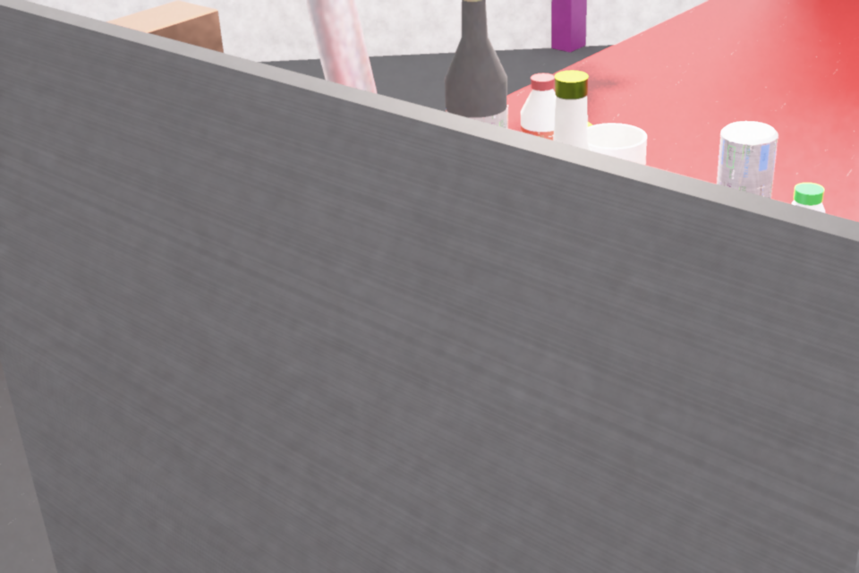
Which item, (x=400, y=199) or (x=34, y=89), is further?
(x=34, y=89)

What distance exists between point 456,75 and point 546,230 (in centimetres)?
73.4

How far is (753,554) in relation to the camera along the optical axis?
0.68 metres

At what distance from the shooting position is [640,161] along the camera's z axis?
4.810ft

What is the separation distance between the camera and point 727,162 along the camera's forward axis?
1.39m

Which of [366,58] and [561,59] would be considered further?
[561,59]

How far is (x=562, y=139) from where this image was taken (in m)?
1.07

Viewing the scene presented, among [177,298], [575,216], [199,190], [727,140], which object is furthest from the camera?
[727,140]

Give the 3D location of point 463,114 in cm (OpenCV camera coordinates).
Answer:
(4.0, -20.6, 139.5)

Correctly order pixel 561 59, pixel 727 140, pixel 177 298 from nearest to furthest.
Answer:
pixel 177 298, pixel 727 140, pixel 561 59

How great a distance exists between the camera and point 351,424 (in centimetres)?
89.8

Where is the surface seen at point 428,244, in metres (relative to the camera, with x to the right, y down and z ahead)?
(-0.001, -0.027, 0.756)

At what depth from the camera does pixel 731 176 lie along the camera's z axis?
4.582 ft

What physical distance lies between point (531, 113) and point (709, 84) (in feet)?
1.70

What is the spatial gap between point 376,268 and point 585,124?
35.3 cm

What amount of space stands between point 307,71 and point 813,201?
3.38 m

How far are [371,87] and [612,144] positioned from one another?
330mm

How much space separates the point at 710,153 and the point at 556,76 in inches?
25.51

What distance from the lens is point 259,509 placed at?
1051 mm

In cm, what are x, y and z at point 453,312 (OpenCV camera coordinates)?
(1.6, 1.7, 76.6)

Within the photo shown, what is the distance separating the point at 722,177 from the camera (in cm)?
141.0

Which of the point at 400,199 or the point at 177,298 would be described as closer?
the point at 400,199

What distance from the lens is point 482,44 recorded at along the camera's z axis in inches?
54.00
